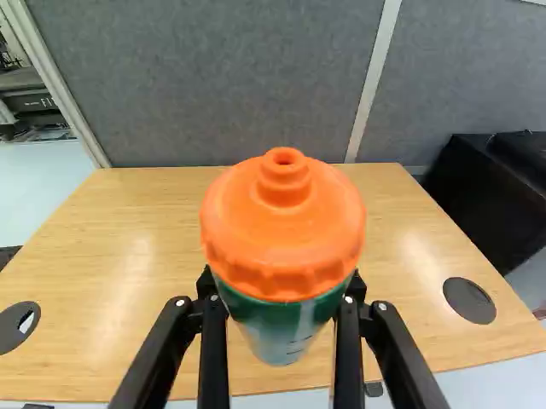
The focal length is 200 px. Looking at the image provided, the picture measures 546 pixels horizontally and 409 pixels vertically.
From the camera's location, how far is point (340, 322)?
111 millimetres

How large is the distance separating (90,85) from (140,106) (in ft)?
0.402

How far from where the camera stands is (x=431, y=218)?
1.773ft

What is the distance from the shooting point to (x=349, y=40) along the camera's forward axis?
514mm

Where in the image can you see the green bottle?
(281, 311)

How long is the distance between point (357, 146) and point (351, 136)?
4.8cm

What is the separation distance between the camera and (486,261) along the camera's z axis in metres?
0.444

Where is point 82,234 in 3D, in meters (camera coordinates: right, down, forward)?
(-0.466, 0.053, 0.465)

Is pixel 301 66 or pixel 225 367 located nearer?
pixel 225 367

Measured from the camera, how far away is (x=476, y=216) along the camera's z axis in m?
0.643

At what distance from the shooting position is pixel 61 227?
0.480 m

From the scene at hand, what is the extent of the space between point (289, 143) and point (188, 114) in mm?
323

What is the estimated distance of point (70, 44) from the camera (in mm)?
456

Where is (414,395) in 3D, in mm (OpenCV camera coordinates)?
(54, 74, 79)

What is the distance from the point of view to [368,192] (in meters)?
0.619

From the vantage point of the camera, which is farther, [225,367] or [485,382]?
[485,382]

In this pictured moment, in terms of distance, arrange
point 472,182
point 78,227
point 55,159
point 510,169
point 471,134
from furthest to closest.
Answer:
point 55,159 > point 471,134 > point 472,182 > point 510,169 > point 78,227

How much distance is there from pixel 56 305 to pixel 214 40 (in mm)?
650
